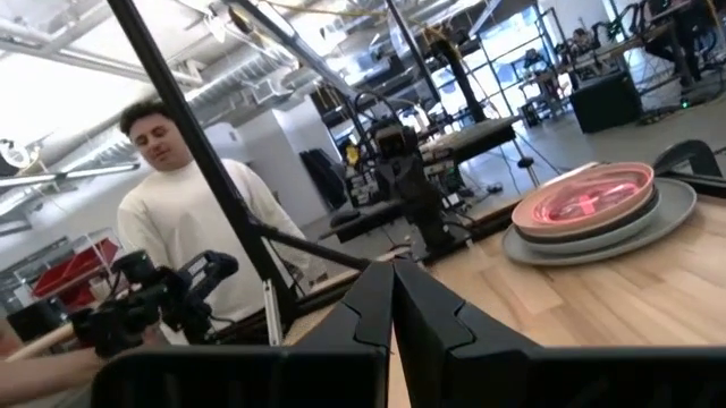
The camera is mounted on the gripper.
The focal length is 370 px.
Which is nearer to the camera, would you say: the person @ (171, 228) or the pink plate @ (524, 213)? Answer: The pink plate.
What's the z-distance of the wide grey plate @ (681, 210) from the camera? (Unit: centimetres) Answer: 48.2 centimetres.
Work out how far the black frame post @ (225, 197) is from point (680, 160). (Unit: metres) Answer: 0.828 metres.
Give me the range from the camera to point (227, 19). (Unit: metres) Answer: 3.810 metres.
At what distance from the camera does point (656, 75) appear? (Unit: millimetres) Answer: 4403 millimetres.
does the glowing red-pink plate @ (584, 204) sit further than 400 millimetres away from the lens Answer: Yes.
